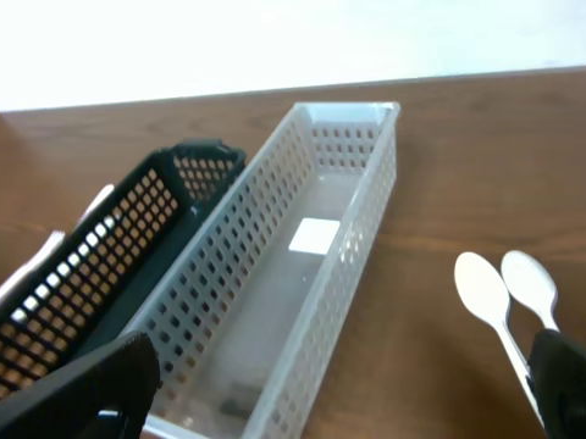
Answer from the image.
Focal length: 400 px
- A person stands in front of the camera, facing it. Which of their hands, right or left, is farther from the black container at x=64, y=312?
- left
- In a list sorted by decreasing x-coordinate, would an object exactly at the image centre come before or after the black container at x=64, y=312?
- before
